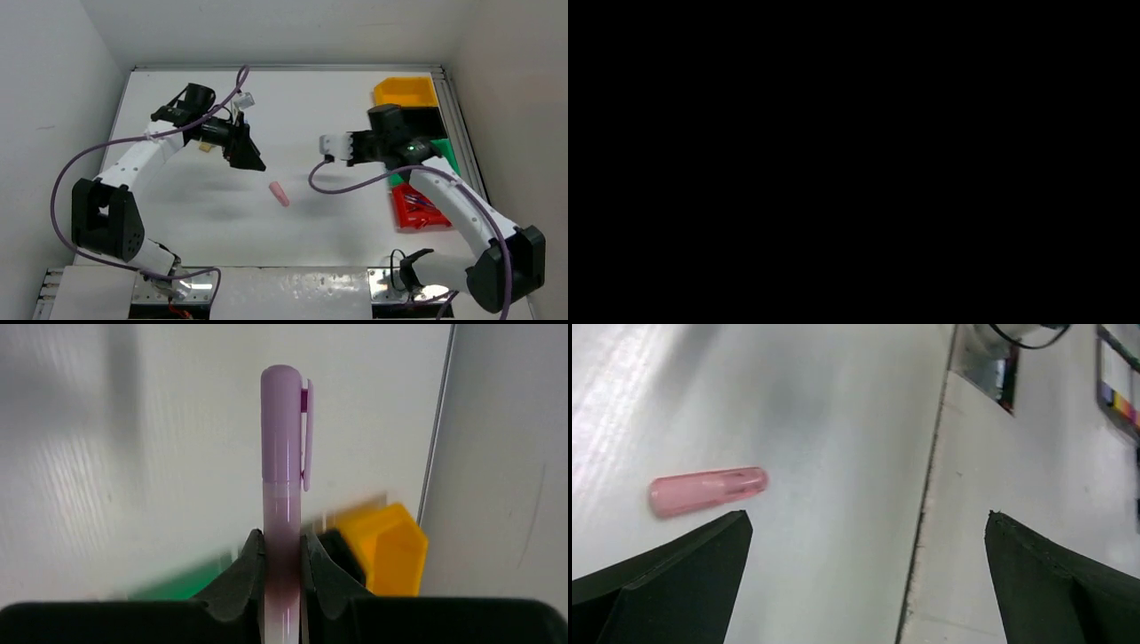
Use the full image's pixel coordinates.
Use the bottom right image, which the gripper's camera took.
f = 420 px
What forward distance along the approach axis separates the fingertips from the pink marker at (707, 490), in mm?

Approximately 104 mm

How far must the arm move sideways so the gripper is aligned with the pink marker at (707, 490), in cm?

Left: 12.0 cm

